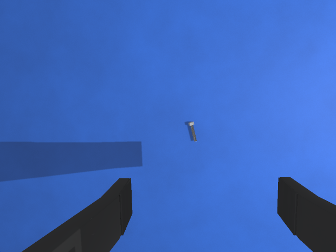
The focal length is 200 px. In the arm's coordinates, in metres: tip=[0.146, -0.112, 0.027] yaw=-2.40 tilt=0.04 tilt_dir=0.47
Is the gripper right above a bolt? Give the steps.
Bolt: pixel (193, 130)
Where the gripper would land: (199, 150)
Offset right in the picture ≈ -0.007 m
Offset up in the picture ≈ 0.021 m
Picture right, in the arm's axes = (cos(yaw), sin(yaw)) = (cos(-2.40), sin(-2.40)) = (-0.737, -0.675)
Picture up, in the arm's axes = (-sin(yaw), cos(yaw)) = (0.675, -0.737)
Move = offset right × picture right + offset up × picture up = -0.007 × (-0.737, -0.675) + 0.021 × (0.675, -0.737) = (0.019, -0.011) m
Target = tip + move = (0.146, -0.112) + (0.019, -0.011) = (0.165, -0.123) m
Length of the move = √(0.019² + (-0.011)²) = 0.022 m
Lined up (within 0.02 m)? 0.022 ≥ 0.02, so no
